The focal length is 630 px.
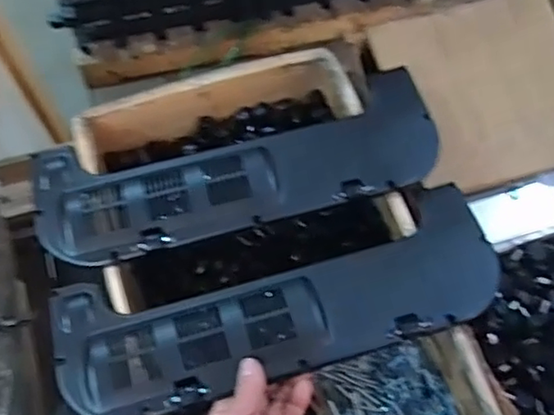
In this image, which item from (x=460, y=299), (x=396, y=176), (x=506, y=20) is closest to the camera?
(x=460, y=299)

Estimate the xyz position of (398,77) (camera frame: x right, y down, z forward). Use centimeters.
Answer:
(16.1, -17.3, 83.0)

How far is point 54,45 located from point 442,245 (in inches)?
72.08

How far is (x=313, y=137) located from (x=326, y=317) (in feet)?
0.750

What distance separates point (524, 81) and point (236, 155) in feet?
1.341

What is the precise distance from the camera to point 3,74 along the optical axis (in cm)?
122.2

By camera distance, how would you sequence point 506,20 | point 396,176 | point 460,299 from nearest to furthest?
point 460,299, point 396,176, point 506,20

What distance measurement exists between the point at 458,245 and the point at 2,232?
53.7 centimetres

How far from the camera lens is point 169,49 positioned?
177.6 cm

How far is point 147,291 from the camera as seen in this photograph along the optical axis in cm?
81.9

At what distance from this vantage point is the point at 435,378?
2.489 feet

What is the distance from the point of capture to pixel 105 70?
181.2 cm

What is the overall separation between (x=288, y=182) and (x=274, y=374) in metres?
0.223

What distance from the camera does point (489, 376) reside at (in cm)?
66.4

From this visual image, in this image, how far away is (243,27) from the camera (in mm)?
1839

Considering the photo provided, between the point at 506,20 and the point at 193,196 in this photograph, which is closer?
the point at 193,196

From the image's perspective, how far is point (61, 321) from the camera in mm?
672

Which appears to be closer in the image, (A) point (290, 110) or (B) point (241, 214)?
(B) point (241, 214)

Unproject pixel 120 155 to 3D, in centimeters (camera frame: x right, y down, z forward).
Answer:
(-21.3, -7.0, 85.7)

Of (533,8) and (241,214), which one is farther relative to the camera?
(533,8)

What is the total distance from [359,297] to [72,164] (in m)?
0.370

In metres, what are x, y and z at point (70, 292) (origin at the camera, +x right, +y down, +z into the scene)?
(-0.226, 0.093, 0.686)

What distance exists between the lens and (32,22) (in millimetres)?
2108
